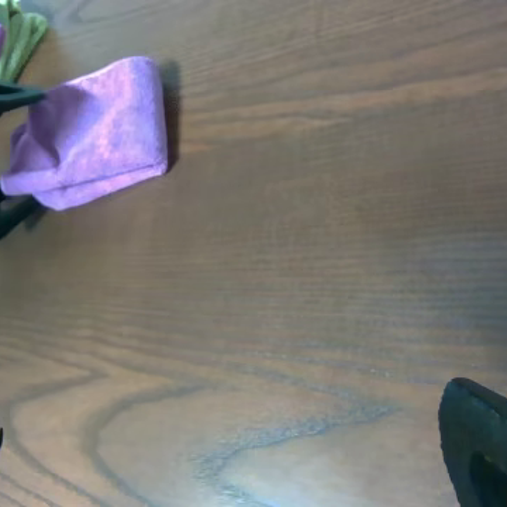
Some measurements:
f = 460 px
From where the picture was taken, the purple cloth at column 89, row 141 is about 382 millimetres away.
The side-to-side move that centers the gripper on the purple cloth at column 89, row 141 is 102 millimetres to the left.
